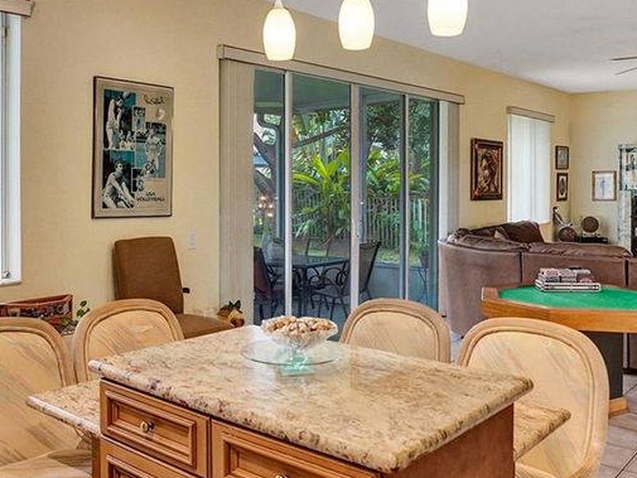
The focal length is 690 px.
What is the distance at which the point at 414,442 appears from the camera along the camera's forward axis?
1.40 meters

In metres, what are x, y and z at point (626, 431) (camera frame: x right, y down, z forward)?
(1.72, 1.07, 4.27)

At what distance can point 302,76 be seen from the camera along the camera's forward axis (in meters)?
5.22

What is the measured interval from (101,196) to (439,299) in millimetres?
4057

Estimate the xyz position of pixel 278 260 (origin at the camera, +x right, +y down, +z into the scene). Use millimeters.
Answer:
(-316, 150, 5205)

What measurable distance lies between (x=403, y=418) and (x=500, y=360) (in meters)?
0.90

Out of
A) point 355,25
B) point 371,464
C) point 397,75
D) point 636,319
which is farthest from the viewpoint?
point 397,75

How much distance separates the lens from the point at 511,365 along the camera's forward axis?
2324mm

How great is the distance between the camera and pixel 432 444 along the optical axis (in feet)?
4.68

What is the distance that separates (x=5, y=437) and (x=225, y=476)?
98 centimetres

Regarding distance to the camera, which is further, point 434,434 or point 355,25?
point 355,25

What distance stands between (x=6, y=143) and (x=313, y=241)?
2.67 metres

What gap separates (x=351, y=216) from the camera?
5.87m

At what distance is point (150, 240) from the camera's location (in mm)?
4010

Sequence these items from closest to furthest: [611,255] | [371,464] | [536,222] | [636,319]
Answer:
[371,464], [636,319], [611,255], [536,222]

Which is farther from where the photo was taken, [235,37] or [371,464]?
[235,37]

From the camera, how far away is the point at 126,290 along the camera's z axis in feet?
12.5

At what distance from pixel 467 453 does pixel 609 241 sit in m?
9.00

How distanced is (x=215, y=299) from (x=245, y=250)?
39 centimetres

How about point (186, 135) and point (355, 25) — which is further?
point (186, 135)

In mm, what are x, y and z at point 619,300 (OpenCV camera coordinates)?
(1783, 351, 4433)

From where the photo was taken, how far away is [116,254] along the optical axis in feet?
12.6

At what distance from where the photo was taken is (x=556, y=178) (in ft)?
31.5
